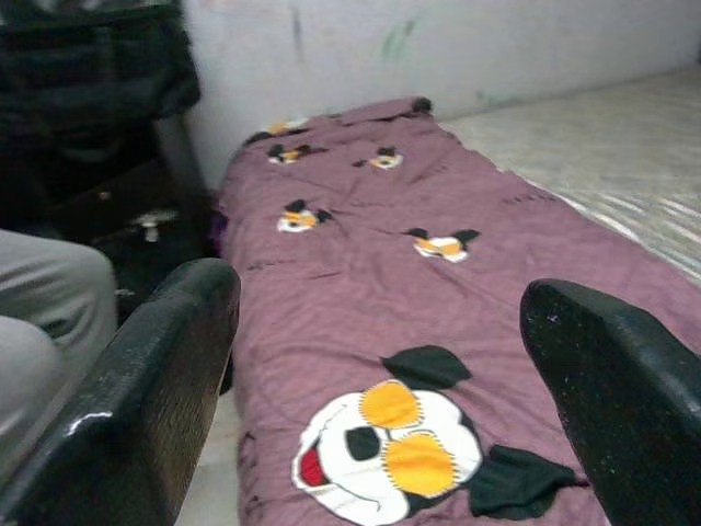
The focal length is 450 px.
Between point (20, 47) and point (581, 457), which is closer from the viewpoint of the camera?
point (581, 457)

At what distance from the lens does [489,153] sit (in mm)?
1208

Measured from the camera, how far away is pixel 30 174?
984 millimetres

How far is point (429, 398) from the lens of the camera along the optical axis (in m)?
0.51

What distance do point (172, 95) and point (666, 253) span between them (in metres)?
1.03

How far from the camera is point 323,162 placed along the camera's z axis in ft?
4.01

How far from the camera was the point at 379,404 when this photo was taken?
20.06 inches

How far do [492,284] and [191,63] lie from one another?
881mm

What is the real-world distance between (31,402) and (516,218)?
81.1 centimetres

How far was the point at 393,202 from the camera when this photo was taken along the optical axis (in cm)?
97.5

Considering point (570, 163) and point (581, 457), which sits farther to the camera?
point (570, 163)

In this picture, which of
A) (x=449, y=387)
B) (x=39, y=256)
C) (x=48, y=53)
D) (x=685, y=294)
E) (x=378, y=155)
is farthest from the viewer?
(x=378, y=155)

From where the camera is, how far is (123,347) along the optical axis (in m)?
0.06

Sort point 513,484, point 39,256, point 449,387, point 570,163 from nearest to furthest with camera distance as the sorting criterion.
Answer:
1. point 513,484
2. point 449,387
3. point 39,256
4. point 570,163

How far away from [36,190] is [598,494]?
1212 millimetres

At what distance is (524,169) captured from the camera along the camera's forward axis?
1.08m

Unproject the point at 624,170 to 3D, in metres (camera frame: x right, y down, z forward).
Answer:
(0.608, -0.208, 0.990)

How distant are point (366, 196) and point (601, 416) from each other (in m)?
0.96

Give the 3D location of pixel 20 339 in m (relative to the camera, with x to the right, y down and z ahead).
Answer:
(-0.441, 0.100, 0.590)

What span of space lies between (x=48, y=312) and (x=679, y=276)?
40.72 inches

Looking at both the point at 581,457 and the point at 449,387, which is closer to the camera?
the point at 581,457

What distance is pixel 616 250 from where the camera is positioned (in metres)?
0.68

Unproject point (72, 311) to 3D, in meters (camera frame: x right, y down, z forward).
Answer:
(-0.529, 0.091, 0.840)
